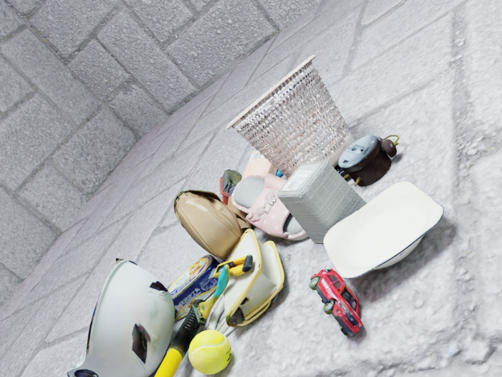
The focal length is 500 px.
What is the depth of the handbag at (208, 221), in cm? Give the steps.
Opposite edges: (177, 195), (237, 242)
True size across the view ≈ 15.3 cm
Size in pixels = √((237 - 177)² + (242 - 195)²) = 76 px
Depth = focal length × true size / size in pixels = 500 × 15.3 / 76 = 100.7 cm
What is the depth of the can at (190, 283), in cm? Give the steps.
Opposite edges: (173, 301), (219, 262)
True size across the view ≈ 12.2 cm
Size in pixels = √((219 - 173)² + (301 - 262)²) = 60 px
Depth = focal length × true size / size in pixels = 500 × 12.2 / 60 = 101.7 cm
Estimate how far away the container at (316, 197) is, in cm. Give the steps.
Opposite edges: (294, 170), (340, 221)
True size across the view ≈ 11.2 cm
Size in pixels = √((340 - 294)² + (221 - 170)²) = 69 px
Depth = focal length × true size / size in pixels = 500 × 11.2 / 69 = 81.2 cm
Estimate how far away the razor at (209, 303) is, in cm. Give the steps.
Opposite edges: (228, 264), (196, 318)
True size across the view ≈ 10.7 cm
Size in pixels = √((228 - 196)² + (318 - 264)²) = 63 px
Depth = focal length × true size / size in pixels = 500 × 10.7 / 63 = 84.9 cm
